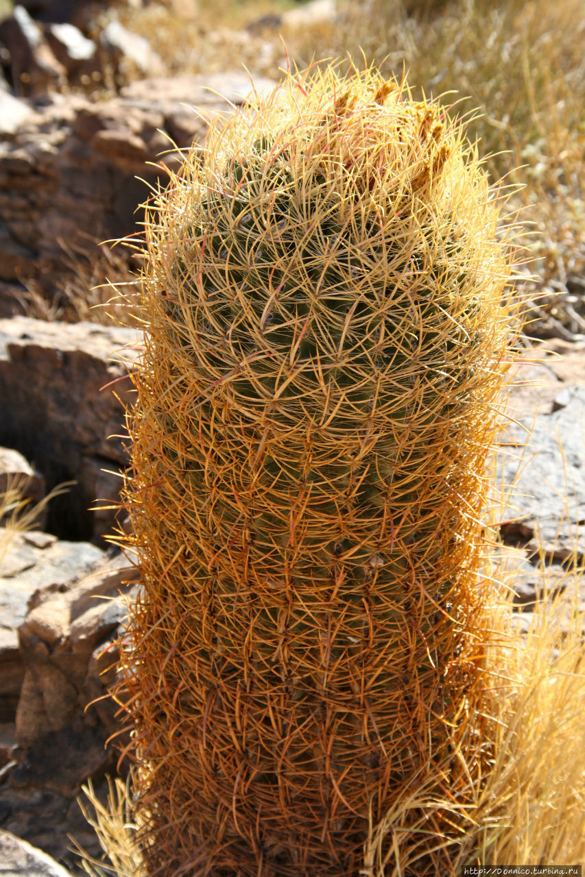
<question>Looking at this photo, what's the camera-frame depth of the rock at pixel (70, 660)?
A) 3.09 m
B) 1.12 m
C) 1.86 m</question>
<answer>B</answer>
